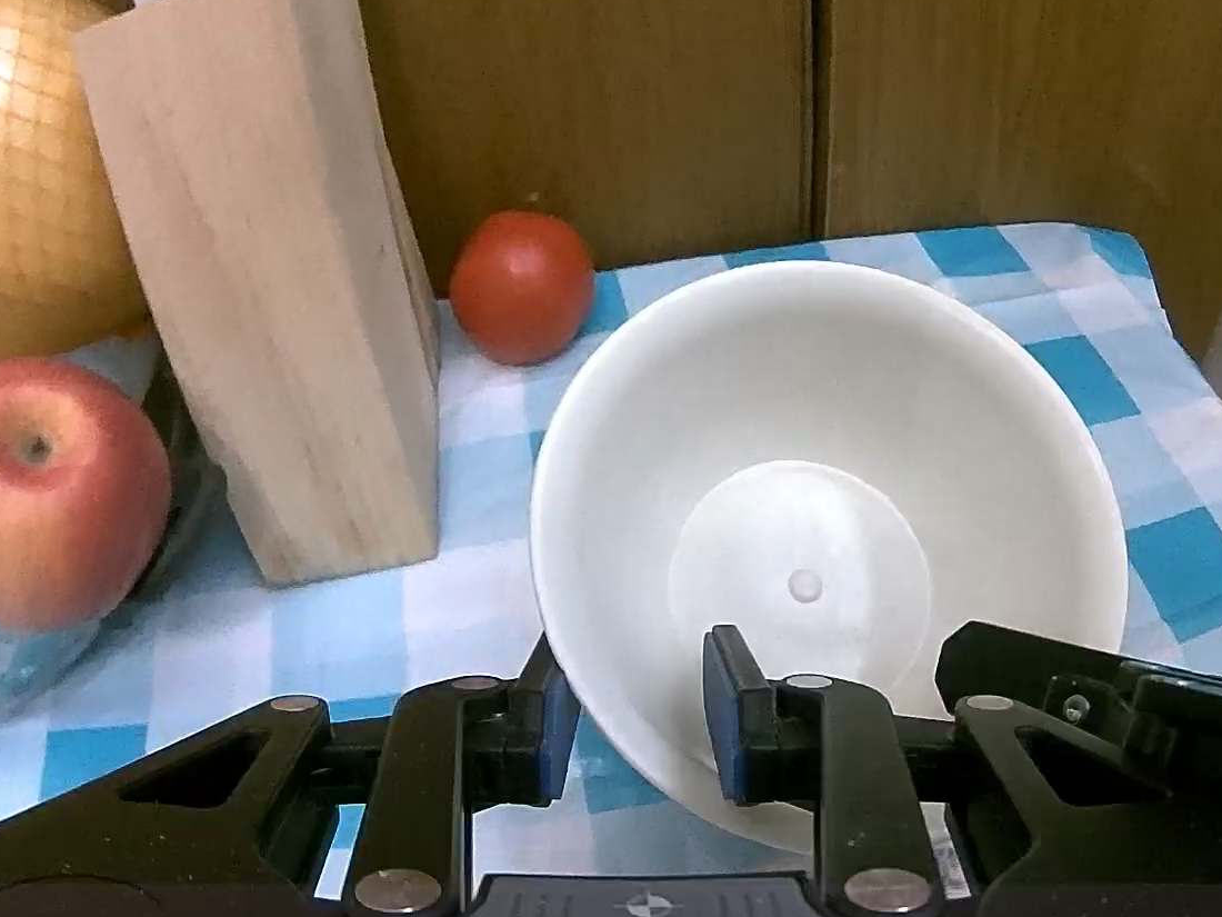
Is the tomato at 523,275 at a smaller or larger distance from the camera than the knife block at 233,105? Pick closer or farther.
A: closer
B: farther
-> B
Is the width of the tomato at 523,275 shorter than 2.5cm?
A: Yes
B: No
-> B
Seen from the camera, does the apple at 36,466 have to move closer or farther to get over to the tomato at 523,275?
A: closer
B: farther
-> B
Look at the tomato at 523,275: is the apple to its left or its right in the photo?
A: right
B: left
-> B
